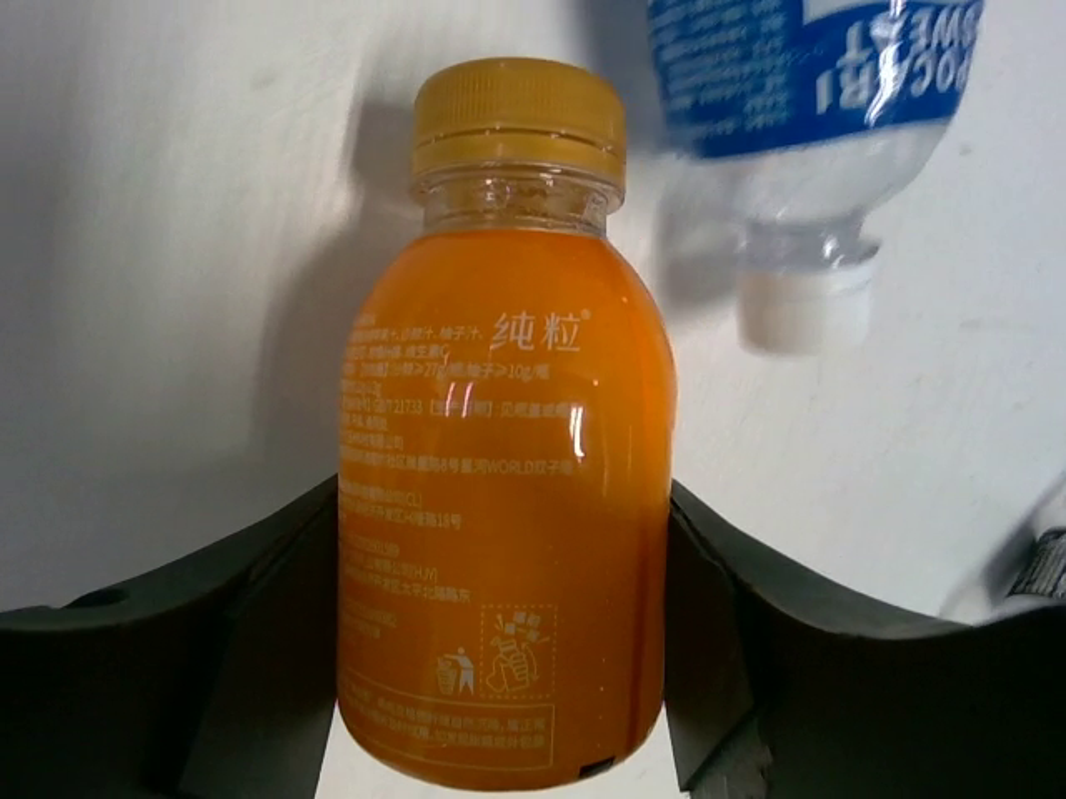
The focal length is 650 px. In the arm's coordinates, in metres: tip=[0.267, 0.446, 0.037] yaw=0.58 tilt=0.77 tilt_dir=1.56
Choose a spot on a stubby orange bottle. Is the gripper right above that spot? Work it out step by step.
Stubby orange bottle: pixel (500, 500)
Going straight down, the gripper lands at: (474, 458)
Offset right in the image ≈ -0.023 m, ignoring height (the point only appears right of the landing spot because of the viewpoint)
Offset up in the image ≈ 0.018 m, ignoring height (the point only appears below the landing spot because of the viewpoint)
Image right, in the arm's axes = (cos(yaw), sin(yaw)) = (cos(0.58), sin(0.58)) = (0.836, 0.548)
Image up, in the arm's axes = (-sin(yaw), cos(yaw)) = (-0.548, 0.836)
Move = offset right × image right + offset up × image up = -0.023 × (0.836, 0.548) + 0.018 × (-0.548, 0.836) = (-0.029, 0.002) m
Goal = tip + move = (0.267, 0.446) + (-0.029, 0.002) = (0.238, 0.448) m
Length of the move = √((-0.029)² + 0.002²) = 0.029 m
Lined up (within 0.02 m)? 0.029 ≥ 0.02, so no
